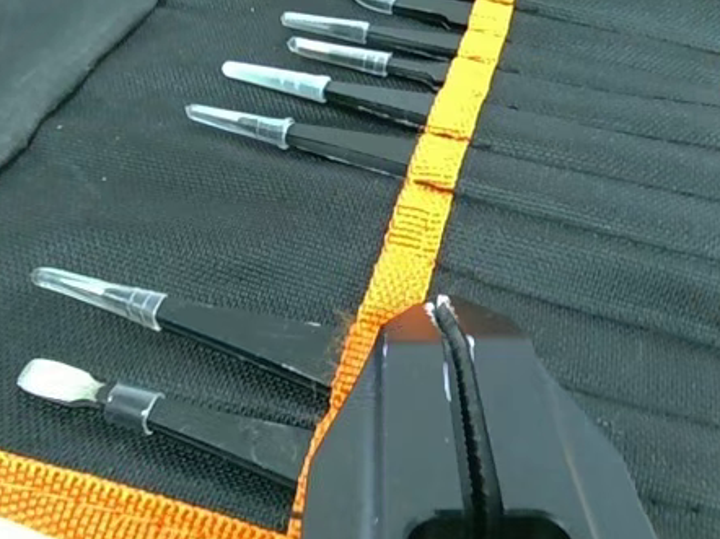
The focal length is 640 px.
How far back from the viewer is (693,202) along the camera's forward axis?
0.407ft

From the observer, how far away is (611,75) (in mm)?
148

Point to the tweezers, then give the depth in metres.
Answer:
(342,93), 0.143 metres

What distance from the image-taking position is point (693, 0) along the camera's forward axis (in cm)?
15.8

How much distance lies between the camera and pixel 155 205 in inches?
5.07

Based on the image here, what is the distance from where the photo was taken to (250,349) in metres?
0.107

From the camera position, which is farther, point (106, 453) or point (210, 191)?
point (210, 191)

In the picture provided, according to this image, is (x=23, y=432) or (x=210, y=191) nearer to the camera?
(x=23, y=432)

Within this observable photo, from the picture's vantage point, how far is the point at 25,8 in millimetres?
154

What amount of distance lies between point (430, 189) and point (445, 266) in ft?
0.060

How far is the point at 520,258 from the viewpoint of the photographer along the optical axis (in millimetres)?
118

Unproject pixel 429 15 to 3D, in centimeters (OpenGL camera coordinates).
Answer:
(1.7, 6.4, -16.1)

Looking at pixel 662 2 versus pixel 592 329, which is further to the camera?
pixel 662 2

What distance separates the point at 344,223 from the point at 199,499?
56 millimetres

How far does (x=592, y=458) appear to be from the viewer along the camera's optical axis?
0.063 metres

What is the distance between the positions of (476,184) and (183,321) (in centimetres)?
6.2

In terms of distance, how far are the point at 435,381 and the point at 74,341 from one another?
72 mm

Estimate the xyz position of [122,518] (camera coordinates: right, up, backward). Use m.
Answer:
(-0.035, -0.037, -0.094)
